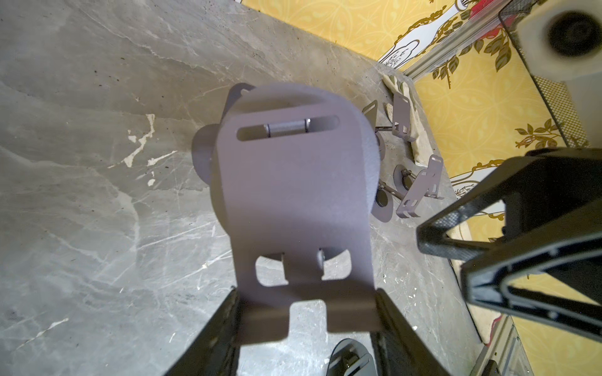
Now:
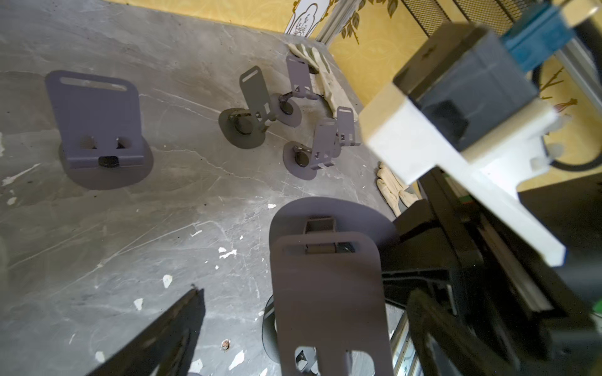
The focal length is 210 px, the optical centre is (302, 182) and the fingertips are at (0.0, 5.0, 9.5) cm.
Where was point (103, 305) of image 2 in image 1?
[201, 310]
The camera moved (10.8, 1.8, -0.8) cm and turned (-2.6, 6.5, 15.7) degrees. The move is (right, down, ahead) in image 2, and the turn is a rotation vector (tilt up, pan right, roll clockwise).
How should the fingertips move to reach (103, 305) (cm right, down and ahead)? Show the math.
Same point in image 1: (201, 310)
Lens distortion: small
Without the rotation = (201, 310) rotated by (2.6, -6.5, -15.7) degrees = (213, 330)
Disparity in x = 213 - 103 = 110 px
Pixels from centre = 213 - 302 = -89 px
Depth = (focal length · move right - pixels from centre · move ahead) / disparity = (210 · 10.8 - (-89) · (-0.8)) / 110 = (2268 - 71.2) / 110 = 2196.8 / 110 = 20.0 cm
Right of the camera ≈ -18.9 cm
Down from the camera ≈ 11.0 cm
From the fingertips = (right, down, depth) - fingertips = (-18.9, 11.0, 20.0) - (0.0, 5.0, 9.5) = (-18.9, 6.0, 10.5) cm
Between the fingers? no
